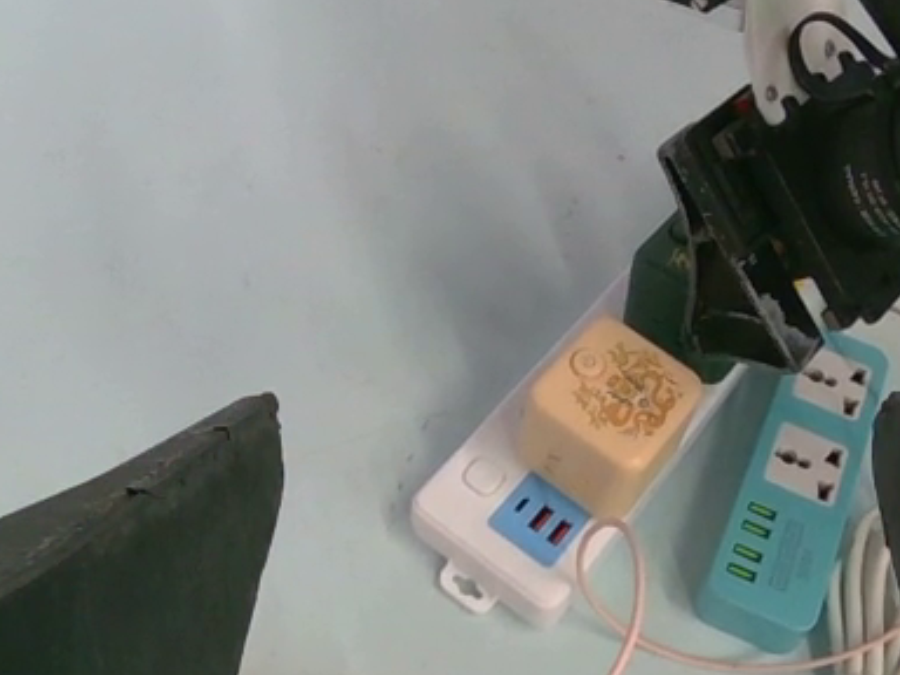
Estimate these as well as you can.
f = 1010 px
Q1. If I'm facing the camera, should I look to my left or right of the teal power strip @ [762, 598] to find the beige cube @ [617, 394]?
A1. right

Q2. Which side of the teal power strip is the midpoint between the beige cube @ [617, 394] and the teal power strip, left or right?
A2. left

